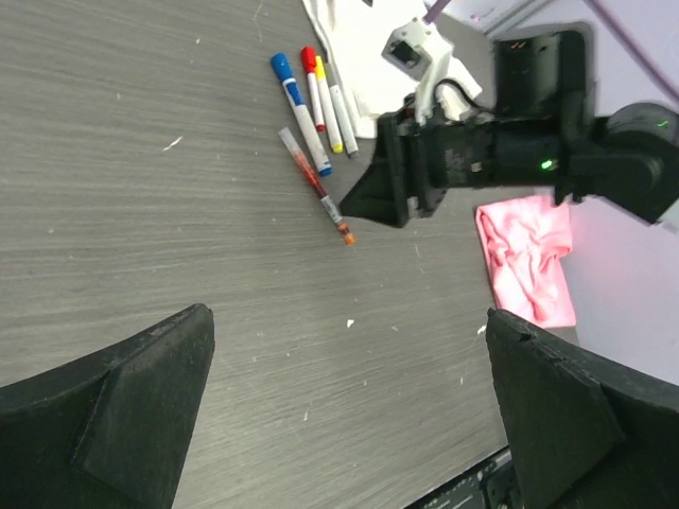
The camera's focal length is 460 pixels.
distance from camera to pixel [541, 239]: 74 centimetres
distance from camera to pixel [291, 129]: 50 centimetres
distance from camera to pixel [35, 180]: 33 centimetres
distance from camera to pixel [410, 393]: 50 centimetres
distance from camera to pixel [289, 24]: 55 centimetres
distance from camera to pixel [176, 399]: 12 centimetres
